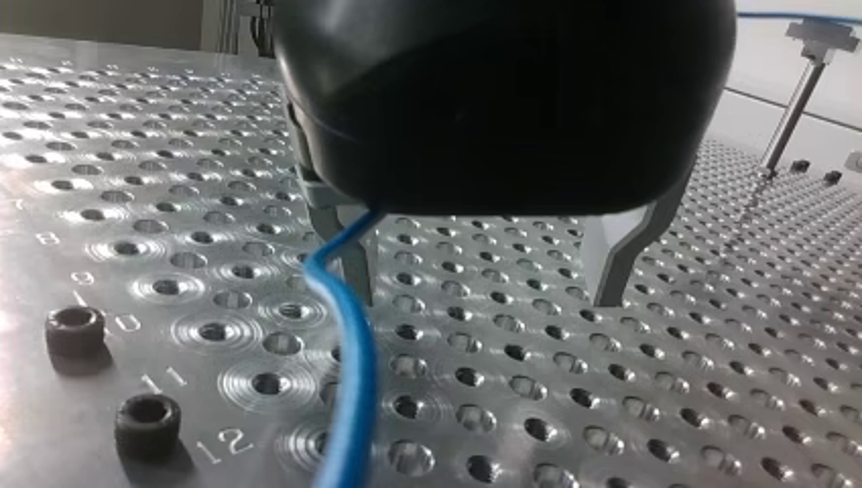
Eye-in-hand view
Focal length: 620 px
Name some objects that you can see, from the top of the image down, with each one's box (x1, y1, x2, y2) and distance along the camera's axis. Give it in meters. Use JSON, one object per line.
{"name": "grey metal post", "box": [760, 61, 825, 171], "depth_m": 0.493}
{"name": "black socket head bolt", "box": [45, 305, 106, 358], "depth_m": 0.115}
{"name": "black socket head bolt", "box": [114, 394, 181, 462], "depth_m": 0.098}

